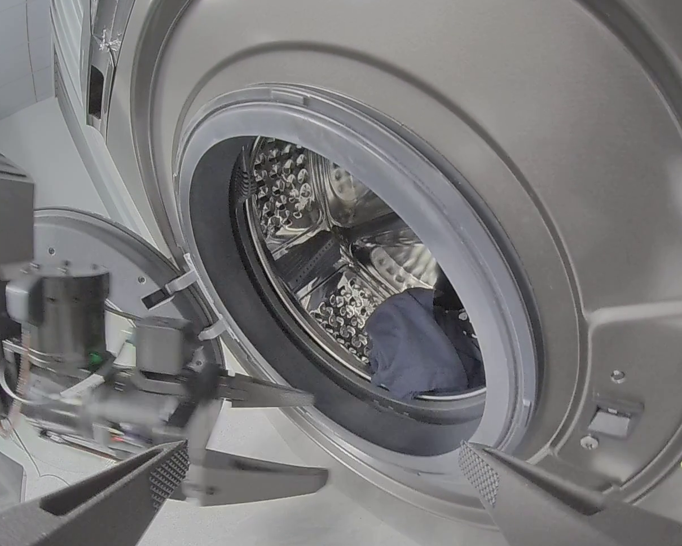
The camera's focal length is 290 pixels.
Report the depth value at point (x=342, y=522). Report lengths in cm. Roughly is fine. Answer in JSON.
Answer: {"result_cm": 45}
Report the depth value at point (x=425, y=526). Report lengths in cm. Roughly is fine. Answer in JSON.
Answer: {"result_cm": 29}
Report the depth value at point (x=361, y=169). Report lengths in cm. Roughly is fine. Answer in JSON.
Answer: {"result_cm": 11}
